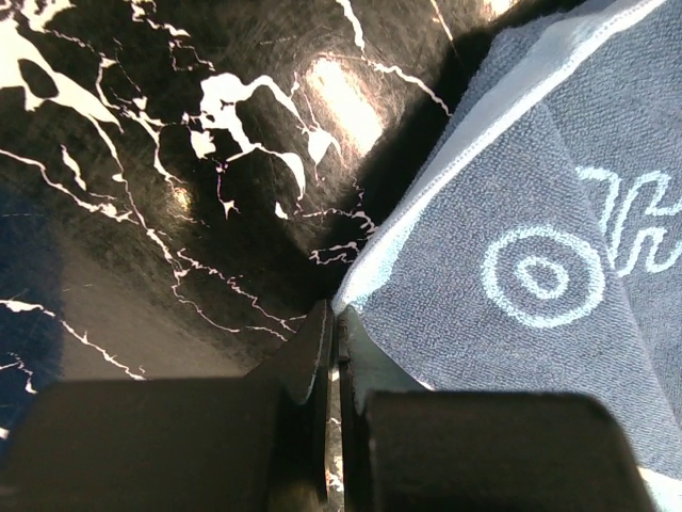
Range to the spot at column 76, row 162? Say it as you would aloud. Answer: Five inches
Range to the spot at column 610, row 221? Say it as you would aloud. Answer: Six inches
Range to the spot at column 525, row 372? Say it as you would aloud. Answer: Six inches
